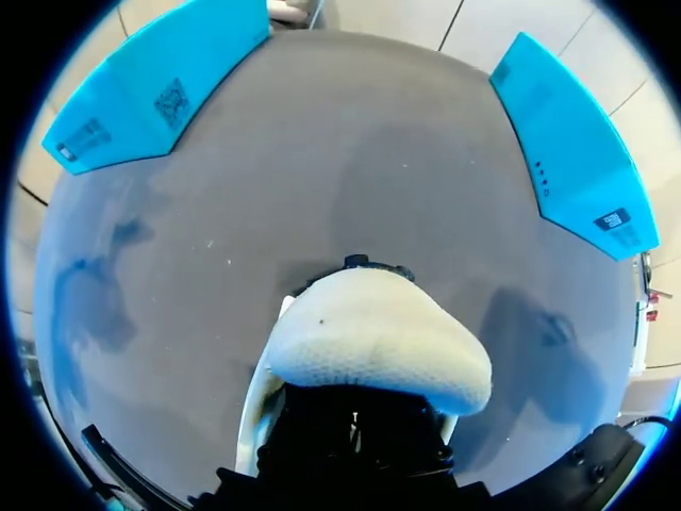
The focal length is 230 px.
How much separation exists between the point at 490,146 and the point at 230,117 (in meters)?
0.284

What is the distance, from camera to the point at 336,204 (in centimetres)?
15.8

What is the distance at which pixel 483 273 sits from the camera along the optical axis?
0.162m

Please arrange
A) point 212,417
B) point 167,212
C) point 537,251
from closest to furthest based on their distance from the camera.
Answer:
1. point 212,417
2. point 167,212
3. point 537,251

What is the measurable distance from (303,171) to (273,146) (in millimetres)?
41

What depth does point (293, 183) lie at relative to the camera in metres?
0.158

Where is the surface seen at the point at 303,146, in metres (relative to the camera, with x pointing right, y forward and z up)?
(-0.043, 0.166, 0.096)

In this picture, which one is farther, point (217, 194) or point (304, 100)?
point (304, 100)

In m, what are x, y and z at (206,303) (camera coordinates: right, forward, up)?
(-0.105, 0.131, -0.030)

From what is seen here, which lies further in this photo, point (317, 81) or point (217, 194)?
point (317, 81)

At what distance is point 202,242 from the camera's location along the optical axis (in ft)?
0.459

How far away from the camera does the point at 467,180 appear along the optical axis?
180 mm

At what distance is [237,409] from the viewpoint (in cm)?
11.8

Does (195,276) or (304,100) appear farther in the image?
(304,100)

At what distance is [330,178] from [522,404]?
278 millimetres

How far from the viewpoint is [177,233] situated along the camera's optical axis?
0.138 metres

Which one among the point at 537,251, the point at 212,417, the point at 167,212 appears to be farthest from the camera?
the point at 537,251

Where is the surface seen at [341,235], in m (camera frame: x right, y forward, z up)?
(-0.010, 0.154, 0.018)

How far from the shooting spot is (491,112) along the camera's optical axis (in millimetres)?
220

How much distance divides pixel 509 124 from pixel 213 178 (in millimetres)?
373

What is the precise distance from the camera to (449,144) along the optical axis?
18.8 cm

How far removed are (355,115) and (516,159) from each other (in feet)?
0.659

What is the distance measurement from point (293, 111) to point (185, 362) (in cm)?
23.7
